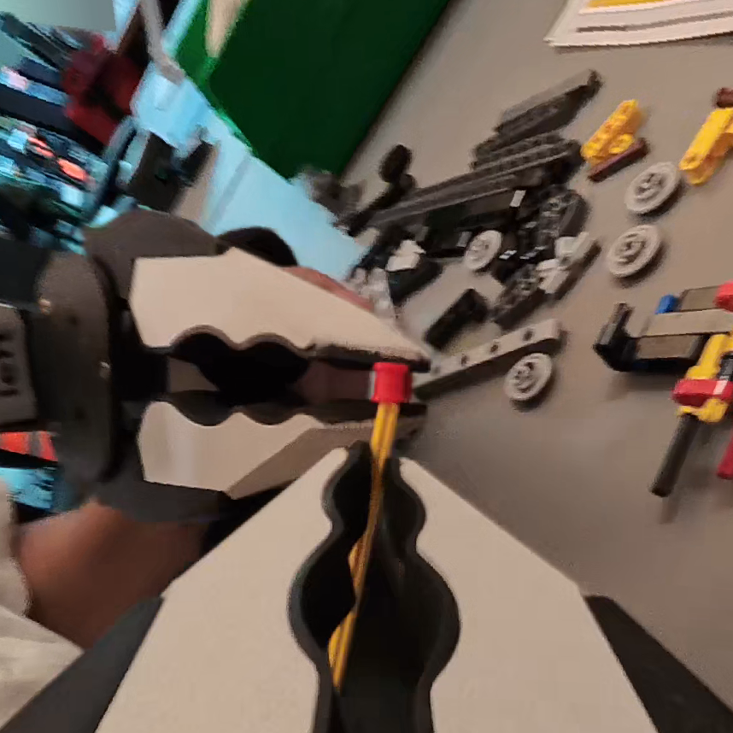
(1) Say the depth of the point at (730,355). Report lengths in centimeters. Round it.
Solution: 17
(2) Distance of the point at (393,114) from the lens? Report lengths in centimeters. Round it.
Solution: 49
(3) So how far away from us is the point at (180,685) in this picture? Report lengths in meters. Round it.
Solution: 0.08
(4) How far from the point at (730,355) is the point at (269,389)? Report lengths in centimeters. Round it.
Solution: 13
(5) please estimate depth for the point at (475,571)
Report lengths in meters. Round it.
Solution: 0.10
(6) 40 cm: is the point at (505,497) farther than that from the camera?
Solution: No
